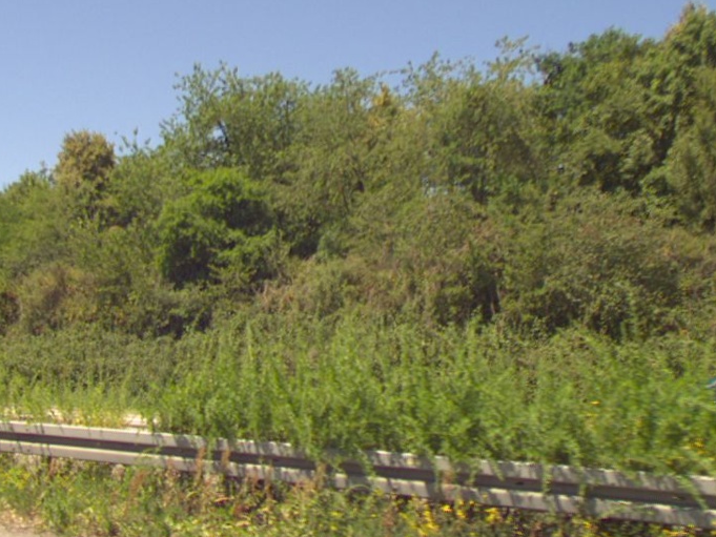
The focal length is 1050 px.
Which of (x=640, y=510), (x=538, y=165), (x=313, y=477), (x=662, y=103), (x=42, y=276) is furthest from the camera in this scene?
(x=42, y=276)

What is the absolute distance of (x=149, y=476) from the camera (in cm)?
974

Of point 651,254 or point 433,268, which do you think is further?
point 433,268

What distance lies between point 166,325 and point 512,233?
1340cm

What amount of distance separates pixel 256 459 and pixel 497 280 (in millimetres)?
25367

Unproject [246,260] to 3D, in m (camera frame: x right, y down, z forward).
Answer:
(-4.21, -0.33, 39.23)

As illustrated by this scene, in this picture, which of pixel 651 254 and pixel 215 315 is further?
pixel 215 315

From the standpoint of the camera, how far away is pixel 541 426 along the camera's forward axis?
748 centimetres

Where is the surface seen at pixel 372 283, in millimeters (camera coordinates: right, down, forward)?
(403, 488, 36335)

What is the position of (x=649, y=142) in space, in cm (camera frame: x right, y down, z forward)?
(864, -368, 3426)

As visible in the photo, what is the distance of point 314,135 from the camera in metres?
46.6

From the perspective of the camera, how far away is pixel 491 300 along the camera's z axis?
33.4m

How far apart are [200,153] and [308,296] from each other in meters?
11.4

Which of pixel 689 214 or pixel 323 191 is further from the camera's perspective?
pixel 323 191

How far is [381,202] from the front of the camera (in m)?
37.6

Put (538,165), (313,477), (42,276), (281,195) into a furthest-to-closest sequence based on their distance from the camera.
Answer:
(42,276)
(281,195)
(538,165)
(313,477)

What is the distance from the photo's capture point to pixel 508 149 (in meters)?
37.2

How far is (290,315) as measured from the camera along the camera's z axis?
121ft

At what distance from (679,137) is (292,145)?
18724mm

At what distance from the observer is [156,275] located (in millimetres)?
40007

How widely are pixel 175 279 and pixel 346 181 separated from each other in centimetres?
768

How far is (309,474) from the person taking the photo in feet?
26.1

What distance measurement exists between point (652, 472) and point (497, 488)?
0.92 m
